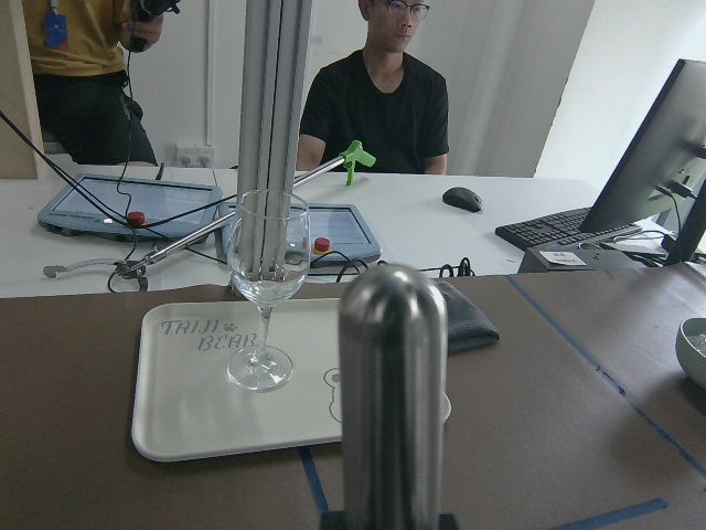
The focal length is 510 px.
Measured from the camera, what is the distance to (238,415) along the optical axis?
489mm

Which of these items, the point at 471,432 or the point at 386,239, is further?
the point at 386,239

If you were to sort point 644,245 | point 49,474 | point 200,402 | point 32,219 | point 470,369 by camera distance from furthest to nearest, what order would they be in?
1. point 644,245
2. point 32,219
3. point 470,369
4. point 200,402
5. point 49,474

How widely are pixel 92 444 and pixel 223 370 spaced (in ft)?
0.46

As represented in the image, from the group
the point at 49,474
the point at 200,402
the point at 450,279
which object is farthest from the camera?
the point at 450,279

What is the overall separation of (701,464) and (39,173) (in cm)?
120.0

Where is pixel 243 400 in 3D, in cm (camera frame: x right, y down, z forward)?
(-10.9, 13.0, 50.6)

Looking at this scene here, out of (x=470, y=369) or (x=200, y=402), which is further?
(x=470, y=369)

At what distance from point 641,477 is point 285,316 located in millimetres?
417

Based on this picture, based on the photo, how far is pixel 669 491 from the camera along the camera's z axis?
0.49 metres

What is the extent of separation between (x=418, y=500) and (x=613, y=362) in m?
0.66

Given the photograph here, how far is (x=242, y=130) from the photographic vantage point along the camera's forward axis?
0.53 meters

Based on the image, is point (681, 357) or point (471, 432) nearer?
point (471, 432)

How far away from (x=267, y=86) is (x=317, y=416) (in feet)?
1.08

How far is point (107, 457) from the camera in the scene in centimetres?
43.0

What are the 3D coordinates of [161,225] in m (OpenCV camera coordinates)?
(-0.349, -0.077, 0.934)

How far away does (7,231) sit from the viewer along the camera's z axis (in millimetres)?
863

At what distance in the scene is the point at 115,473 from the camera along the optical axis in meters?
0.42

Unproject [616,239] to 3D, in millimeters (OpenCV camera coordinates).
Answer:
(601, -66, 1174)

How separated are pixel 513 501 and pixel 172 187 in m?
0.90

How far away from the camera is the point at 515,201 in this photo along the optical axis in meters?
1.40

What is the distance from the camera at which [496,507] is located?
449mm

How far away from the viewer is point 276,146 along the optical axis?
0.53 meters
